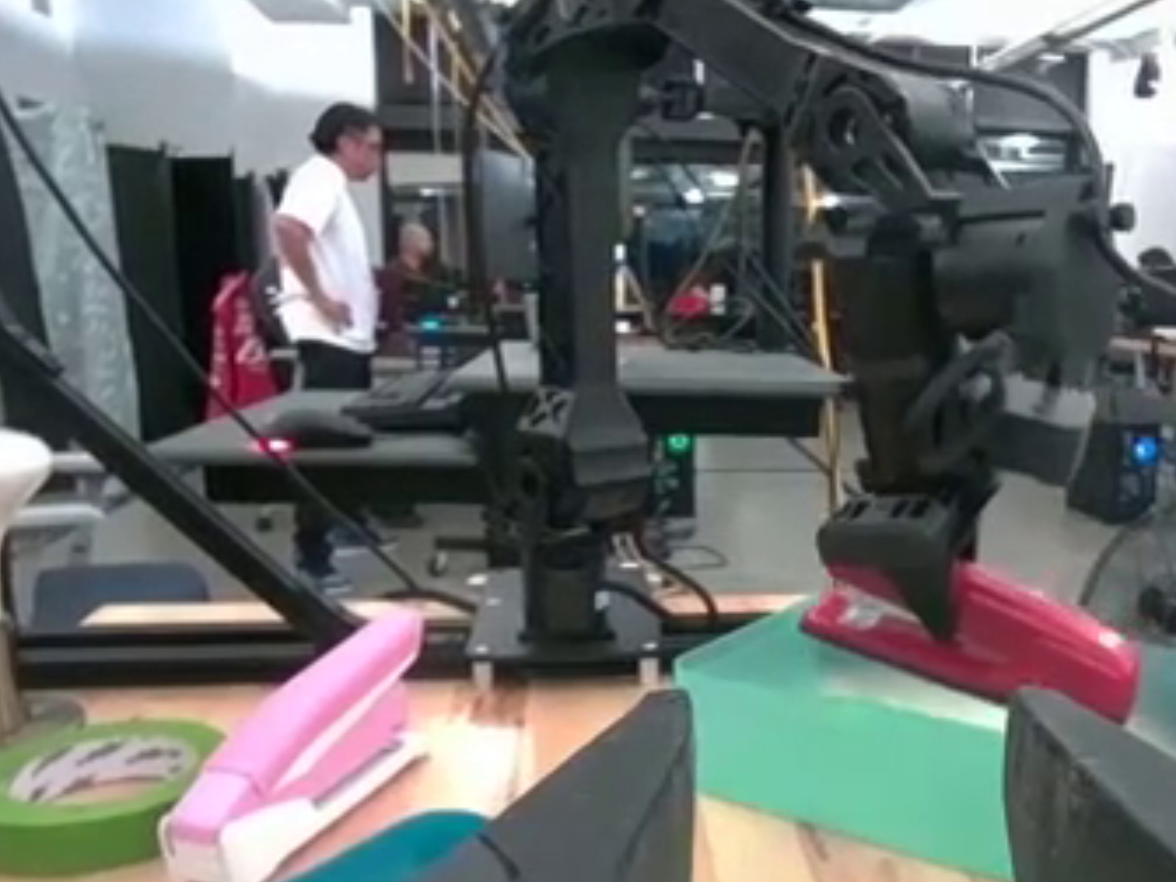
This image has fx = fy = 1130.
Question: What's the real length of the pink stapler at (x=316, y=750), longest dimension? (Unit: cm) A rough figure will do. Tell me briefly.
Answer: The actual length of the pink stapler at (x=316, y=750) is close to 14 cm.

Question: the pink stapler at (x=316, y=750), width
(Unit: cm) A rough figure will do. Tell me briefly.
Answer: The pink stapler at (x=316, y=750) is approximately 6 cm in width.

